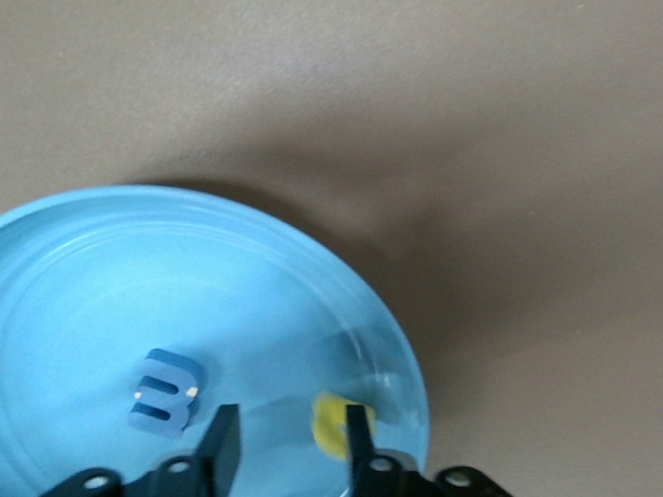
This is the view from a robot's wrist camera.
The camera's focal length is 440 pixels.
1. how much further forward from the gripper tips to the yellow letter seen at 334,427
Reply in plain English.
In the pointing direction, the distance still to close between the jaws and the yellow letter seen at 334,427 is 1.5 centimetres.
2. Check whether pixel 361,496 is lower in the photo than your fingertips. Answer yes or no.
Yes.
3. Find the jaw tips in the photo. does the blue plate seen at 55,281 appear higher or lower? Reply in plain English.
In the photo, the blue plate seen at 55,281 appears higher than the jaw tips.
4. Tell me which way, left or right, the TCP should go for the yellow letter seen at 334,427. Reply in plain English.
To center on the yellow letter seen at 334,427, the arm must translate right.
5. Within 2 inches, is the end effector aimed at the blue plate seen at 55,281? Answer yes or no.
no
